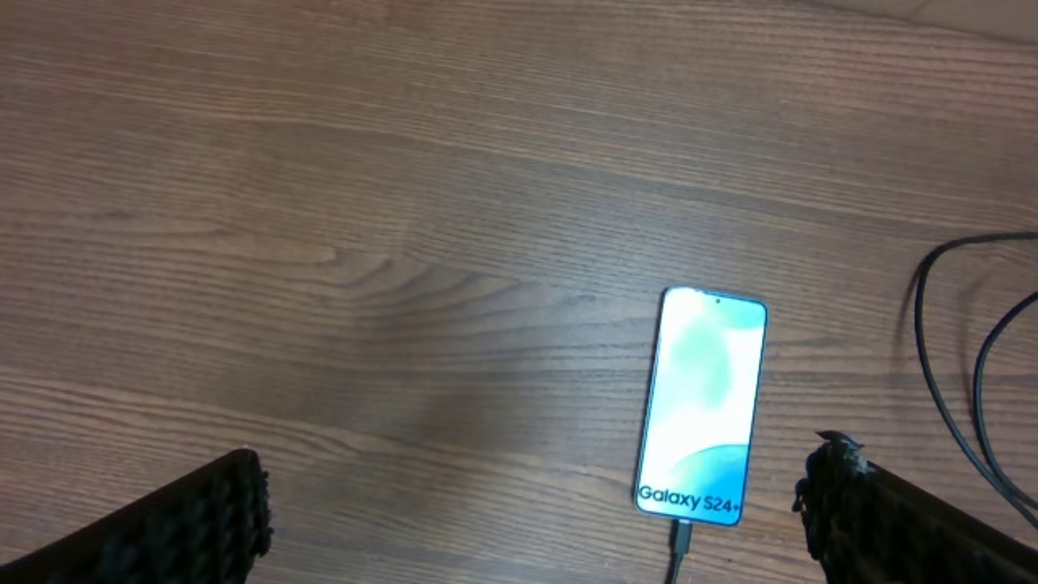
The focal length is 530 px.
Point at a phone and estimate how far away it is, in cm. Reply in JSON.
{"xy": [698, 437], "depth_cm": 36.4}
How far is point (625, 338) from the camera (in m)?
0.377
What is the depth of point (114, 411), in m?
0.358
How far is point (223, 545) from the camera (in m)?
0.078
